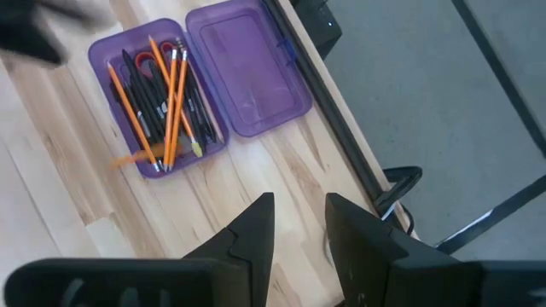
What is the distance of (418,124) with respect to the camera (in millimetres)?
1432

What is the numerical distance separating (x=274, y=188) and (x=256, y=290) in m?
0.380

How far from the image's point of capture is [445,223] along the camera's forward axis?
1389 millimetres

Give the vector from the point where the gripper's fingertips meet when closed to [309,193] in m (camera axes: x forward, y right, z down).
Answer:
(0.342, 0.044, 0.042)

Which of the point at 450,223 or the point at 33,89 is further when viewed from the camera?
the point at 450,223

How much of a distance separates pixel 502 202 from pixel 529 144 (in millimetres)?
377

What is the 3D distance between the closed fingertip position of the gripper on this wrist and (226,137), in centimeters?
33.2

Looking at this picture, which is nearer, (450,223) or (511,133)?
(450,223)

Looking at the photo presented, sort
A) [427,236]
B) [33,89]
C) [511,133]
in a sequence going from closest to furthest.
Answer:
[33,89]
[427,236]
[511,133]

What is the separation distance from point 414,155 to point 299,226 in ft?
3.871

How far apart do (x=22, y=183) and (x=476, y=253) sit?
1.769m

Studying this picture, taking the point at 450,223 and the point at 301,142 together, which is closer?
the point at 301,142

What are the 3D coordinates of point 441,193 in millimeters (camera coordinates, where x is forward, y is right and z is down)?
(1405, 847, 191)

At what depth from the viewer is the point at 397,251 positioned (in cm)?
6.2

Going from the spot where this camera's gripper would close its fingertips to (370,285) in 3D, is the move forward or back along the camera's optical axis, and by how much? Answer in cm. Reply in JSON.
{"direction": "back", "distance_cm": 4.1}

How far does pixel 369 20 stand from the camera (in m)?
1.464

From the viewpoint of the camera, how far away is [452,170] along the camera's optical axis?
1432 millimetres

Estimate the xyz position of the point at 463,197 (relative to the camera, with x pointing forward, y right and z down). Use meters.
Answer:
(1.423, 0.974, 0.216)

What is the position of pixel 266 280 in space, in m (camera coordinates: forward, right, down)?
(0.085, -0.003, 0.038)

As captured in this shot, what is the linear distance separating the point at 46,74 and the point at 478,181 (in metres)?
1.769

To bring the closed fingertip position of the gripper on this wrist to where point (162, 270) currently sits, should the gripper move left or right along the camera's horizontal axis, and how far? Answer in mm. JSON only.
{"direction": "left", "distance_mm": 25}

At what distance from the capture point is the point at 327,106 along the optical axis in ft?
1.498

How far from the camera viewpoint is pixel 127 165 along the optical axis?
413 mm

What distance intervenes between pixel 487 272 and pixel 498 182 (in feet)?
6.061

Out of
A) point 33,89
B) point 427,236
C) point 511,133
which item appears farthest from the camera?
point 511,133

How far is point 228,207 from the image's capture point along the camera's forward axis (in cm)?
42.9

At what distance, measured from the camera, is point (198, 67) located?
42.8cm
